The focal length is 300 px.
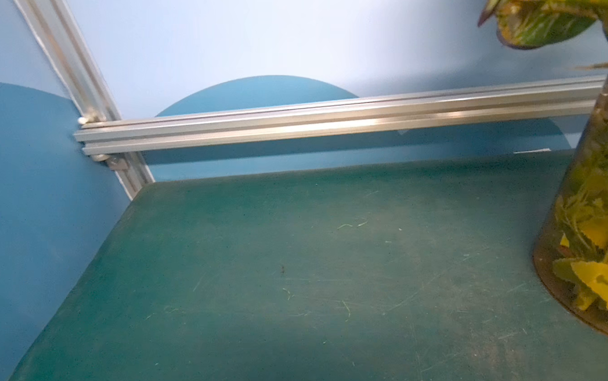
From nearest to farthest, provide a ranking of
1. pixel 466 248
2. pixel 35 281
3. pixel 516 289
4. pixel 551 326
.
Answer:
pixel 551 326 → pixel 516 289 → pixel 466 248 → pixel 35 281

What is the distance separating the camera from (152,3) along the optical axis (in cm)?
38.0

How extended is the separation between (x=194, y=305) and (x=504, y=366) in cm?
26.8

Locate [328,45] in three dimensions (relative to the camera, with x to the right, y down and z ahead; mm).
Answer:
(30, -160, 389)

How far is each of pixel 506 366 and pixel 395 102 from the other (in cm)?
27.0

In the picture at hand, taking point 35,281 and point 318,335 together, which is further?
point 35,281

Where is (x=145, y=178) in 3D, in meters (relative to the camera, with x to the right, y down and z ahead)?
(-0.245, -0.015, 0.479)

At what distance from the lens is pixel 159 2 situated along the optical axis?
37.9 centimetres

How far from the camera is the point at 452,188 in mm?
371

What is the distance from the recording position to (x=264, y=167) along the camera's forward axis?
458 millimetres

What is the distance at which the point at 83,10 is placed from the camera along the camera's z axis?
386 mm

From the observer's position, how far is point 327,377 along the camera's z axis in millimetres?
220

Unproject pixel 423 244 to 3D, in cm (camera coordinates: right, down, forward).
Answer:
(12.4, 5.4, 30.7)

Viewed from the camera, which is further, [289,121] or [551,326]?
[289,121]

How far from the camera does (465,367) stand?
0.695 ft

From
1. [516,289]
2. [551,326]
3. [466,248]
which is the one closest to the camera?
[551,326]

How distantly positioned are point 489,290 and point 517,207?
0.404ft

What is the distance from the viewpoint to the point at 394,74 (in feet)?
1.307

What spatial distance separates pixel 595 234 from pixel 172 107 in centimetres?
47.5

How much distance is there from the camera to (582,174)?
0.737 feet

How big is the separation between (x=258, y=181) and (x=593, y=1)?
1.166 feet

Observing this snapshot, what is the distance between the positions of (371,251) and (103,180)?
1.268 feet

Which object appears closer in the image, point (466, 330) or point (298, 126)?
point (466, 330)
